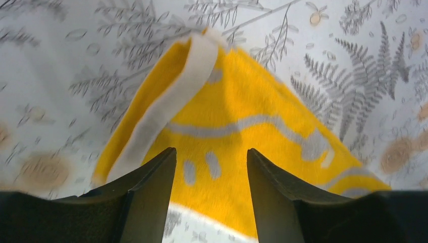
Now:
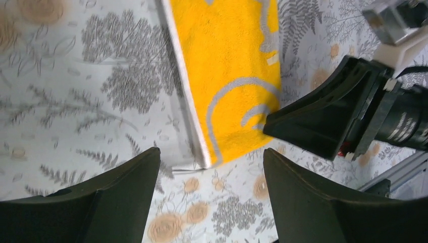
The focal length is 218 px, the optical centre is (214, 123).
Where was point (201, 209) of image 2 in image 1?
out of view
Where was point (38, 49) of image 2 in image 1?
hidden
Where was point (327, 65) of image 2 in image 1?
[412, 130]
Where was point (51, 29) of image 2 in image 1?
[62, 189]
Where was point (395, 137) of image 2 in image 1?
out of view
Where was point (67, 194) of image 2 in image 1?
on the gripper
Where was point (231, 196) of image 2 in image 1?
out of view
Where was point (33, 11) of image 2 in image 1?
[42, 180]
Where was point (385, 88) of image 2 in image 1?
moved
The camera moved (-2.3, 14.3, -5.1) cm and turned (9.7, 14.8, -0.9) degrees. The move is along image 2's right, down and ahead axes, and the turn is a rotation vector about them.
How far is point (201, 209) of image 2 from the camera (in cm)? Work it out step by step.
In image 1: out of view, so can't triangulate
Depth ≈ 26.7 cm
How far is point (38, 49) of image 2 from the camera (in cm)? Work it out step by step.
In image 1: hidden, so can't triangulate
Depth ≈ 16.4 cm
